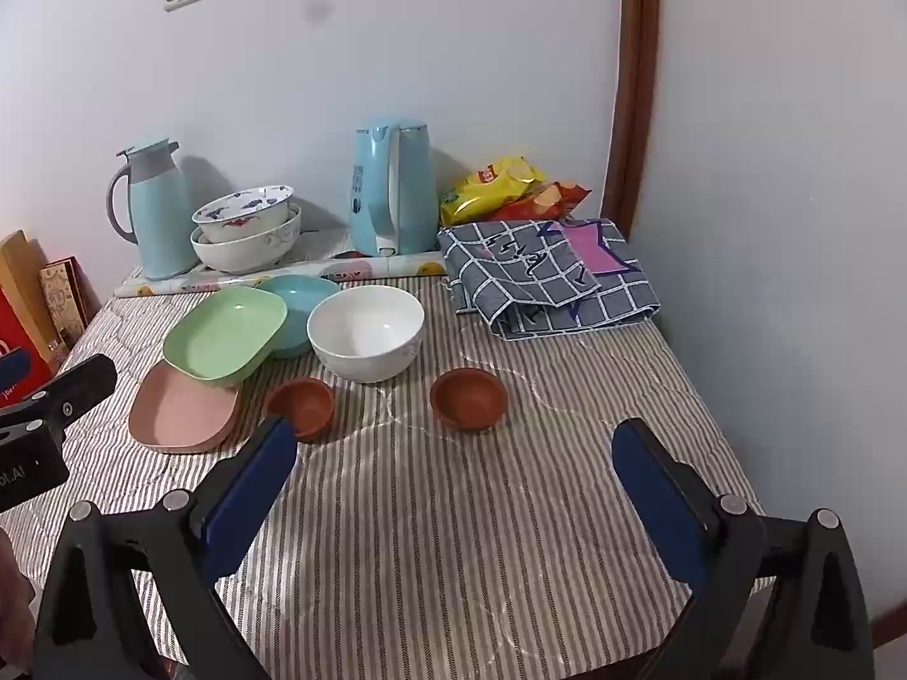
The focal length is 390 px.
Using only one horizontal arrow key, which one, right or left, walks a crosshair from the pale blue thermos jug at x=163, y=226 onto the pale blue electric kettle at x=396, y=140?
Answer: Right
If the pale blue thermos jug is tapped gently on its left side as the camera sees it, so it shifts a bit, are the pale blue electric kettle and the pale blue thermos jug further apart or closer together afterwards?
Answer: Closer together
